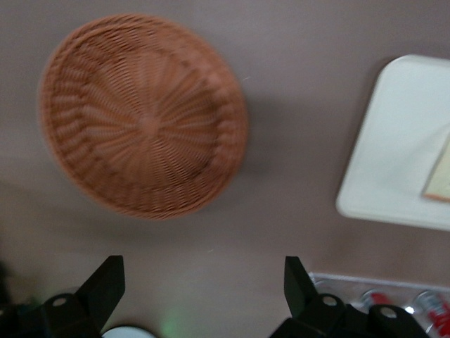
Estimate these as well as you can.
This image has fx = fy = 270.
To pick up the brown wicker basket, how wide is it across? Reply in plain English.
Probably around 287 mm.

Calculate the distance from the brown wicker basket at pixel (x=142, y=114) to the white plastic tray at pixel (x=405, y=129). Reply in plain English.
It comes to 413 mm.

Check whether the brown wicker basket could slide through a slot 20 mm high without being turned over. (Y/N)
N

